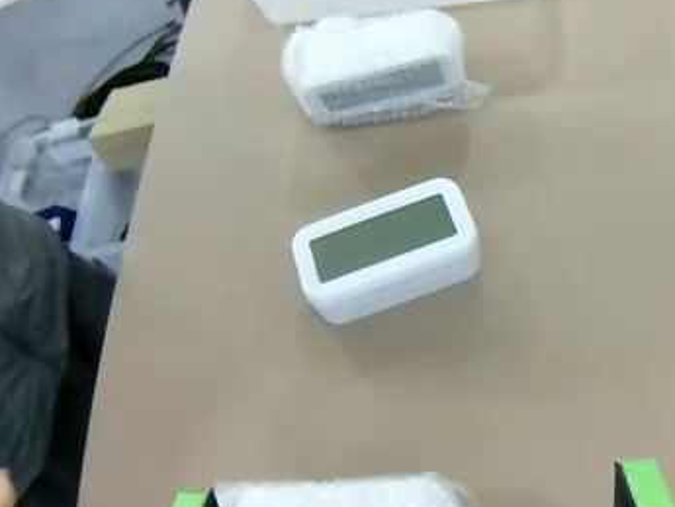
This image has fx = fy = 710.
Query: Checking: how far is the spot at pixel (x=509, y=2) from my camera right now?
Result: 27.0 in
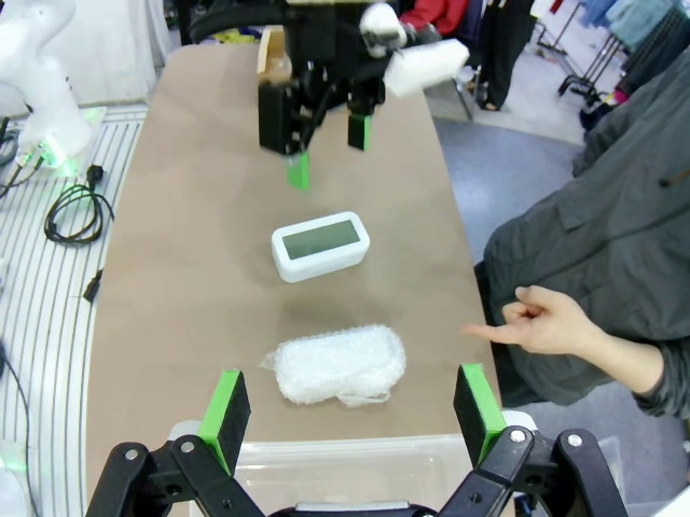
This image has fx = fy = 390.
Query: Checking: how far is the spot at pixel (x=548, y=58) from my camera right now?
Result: 117.5 in
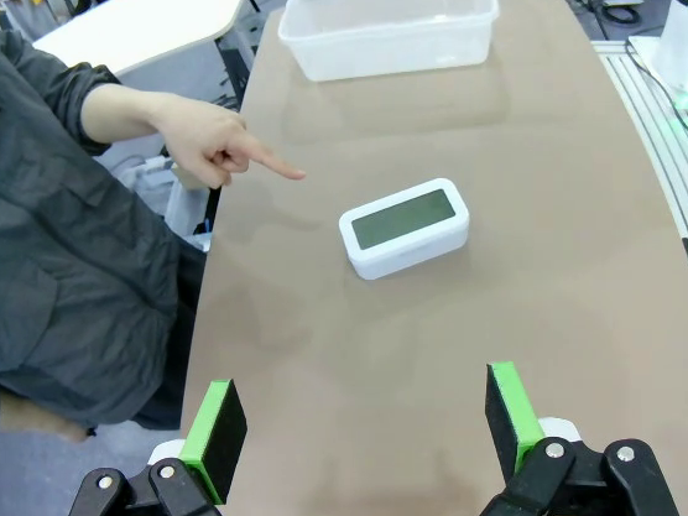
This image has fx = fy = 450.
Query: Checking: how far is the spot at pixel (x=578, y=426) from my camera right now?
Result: 14.8 in
